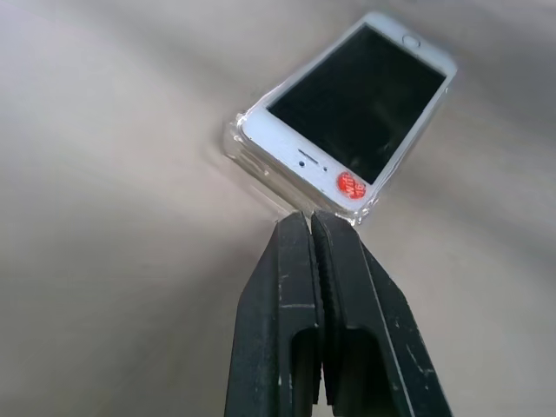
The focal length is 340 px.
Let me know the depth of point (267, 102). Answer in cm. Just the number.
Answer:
12.6
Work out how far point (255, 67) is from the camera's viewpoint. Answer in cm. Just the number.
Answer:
14.4
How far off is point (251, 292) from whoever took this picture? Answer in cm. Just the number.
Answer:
6.6
